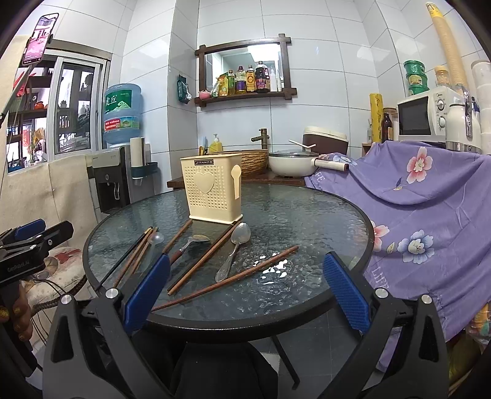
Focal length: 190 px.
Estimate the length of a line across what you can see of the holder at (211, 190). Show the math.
True span ≈ 14.0 cm
Edges: (185, 189), (241, 188)
Span in the image = √((241 − 185)² + (189 − 188)²) = 56 px
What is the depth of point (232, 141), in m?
1.413
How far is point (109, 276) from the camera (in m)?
0.228
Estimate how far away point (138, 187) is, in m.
1.045
